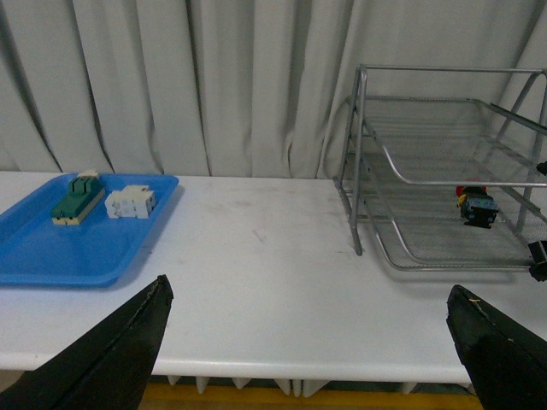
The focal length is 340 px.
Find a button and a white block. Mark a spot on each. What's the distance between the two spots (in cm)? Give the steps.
Button: pixel (476, 206), depth ≈ 43.7 cm
White block: pixel (131, 202), depth ≈ 59.2 cm
Offset across the image ≈ 50.9 cm
Depth offset = 59.2 − 43.7 = 15.5 cm
Straight-line distance = √(offset across the image² + depth offset²) = √(50.9² + 15.5²) = 53.2 cm
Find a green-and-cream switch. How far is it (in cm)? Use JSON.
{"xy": [78, 199], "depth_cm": 60.7}
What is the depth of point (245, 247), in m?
0.551
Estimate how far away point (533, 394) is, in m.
0.070
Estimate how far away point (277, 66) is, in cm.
60.9
